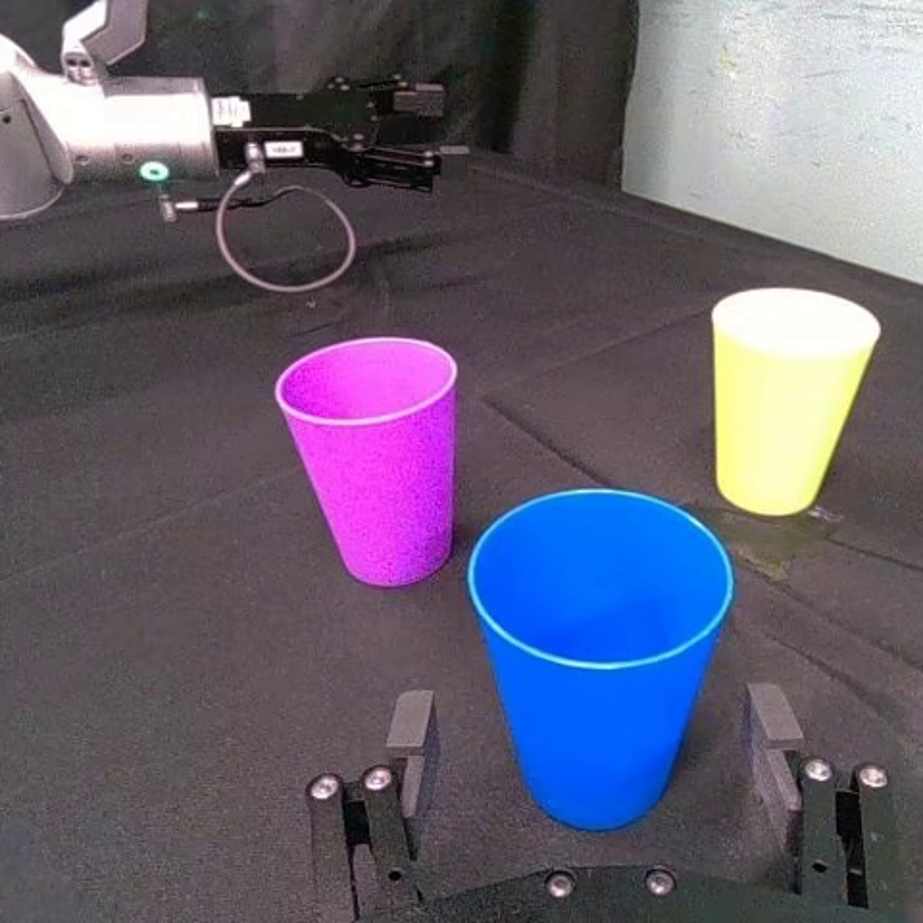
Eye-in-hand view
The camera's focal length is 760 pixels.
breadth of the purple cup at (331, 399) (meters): 0.05
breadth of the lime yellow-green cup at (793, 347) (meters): 0.05
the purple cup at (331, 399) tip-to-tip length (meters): 0.09
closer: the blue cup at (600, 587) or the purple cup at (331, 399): blue cup
